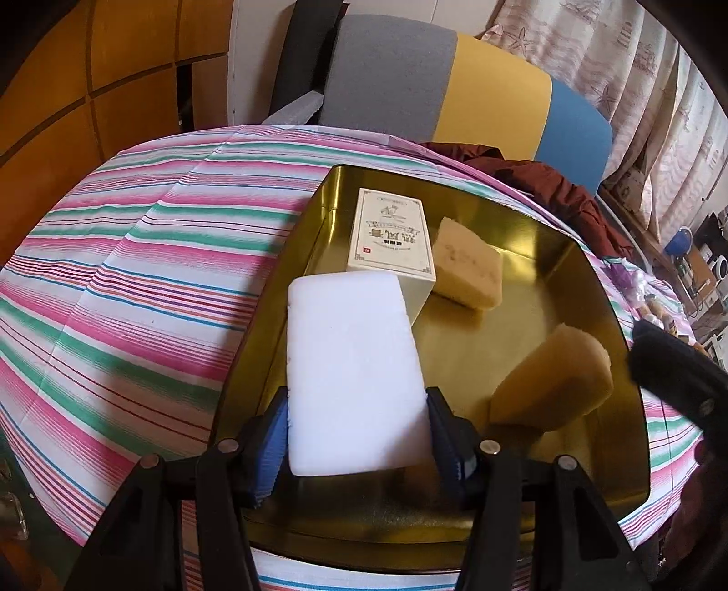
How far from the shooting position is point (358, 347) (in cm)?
11.8

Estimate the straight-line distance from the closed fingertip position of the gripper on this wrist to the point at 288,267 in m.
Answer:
0.08

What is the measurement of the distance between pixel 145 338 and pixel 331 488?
0.521ft

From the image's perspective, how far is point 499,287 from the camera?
0.672 ft

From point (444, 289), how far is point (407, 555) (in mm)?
182

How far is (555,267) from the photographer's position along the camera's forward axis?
0.26 metres

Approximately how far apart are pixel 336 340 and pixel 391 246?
0.07 metres

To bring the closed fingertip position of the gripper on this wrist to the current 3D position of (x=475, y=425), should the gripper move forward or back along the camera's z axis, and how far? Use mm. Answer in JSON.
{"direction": "forward", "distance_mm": 30}

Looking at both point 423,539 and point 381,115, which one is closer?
point 423,539

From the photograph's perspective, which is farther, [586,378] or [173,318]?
[173,318]

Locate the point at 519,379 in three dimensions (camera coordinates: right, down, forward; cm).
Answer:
(9.6, 3.7, 14.4)

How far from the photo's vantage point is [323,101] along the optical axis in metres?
0.70

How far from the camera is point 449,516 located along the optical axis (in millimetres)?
125

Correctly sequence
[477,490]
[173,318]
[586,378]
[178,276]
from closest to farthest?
[477,490]
[586,378]
[173,318]
[178,276]

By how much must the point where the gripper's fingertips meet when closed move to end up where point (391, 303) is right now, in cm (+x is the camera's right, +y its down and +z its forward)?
(1.6, -4.2, 0.1)

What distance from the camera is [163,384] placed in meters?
0.14

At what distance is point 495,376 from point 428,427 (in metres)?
0.11

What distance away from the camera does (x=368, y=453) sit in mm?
95

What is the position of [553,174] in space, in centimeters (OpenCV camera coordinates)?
(36.4, -26.7, 37.6)

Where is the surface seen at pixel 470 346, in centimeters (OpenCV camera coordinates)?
(8.4, 2.2, 19.5)

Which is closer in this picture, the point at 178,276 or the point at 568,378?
the point at 568,378

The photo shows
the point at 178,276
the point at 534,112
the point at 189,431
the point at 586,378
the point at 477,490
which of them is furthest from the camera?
the point at 534,112

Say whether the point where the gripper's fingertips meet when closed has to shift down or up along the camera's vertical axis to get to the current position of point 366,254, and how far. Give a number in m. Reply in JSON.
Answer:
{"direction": "up", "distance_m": 0.071}

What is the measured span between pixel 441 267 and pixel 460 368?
73 mm

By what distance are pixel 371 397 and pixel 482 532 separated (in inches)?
2.71

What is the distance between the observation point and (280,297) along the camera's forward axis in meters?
0.16

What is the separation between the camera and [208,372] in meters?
0.15
